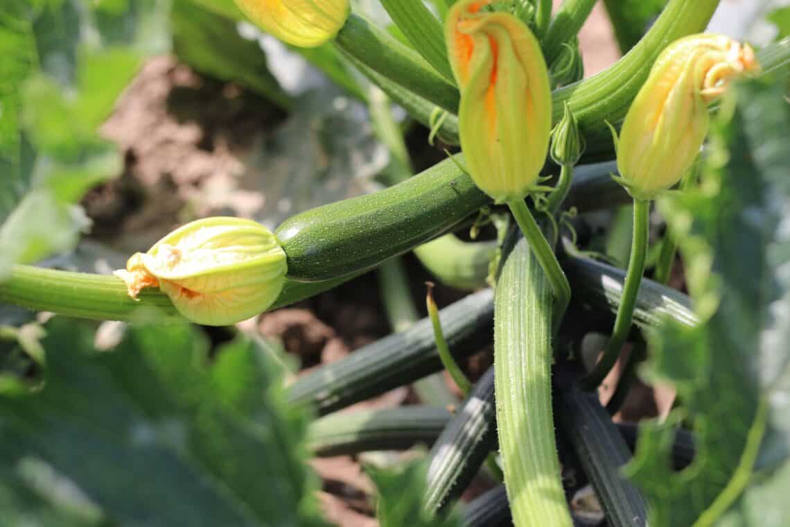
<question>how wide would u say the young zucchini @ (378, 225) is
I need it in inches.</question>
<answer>1.5 inches</answer>
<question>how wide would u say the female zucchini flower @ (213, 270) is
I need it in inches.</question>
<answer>2.2 inches</answer>
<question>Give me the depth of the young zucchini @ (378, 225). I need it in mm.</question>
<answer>759 millimeters</answer>
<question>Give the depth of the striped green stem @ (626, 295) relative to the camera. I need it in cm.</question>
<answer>71.4 centimeters</answer>
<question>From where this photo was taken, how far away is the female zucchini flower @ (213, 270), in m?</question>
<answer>0.690 meters</answer>
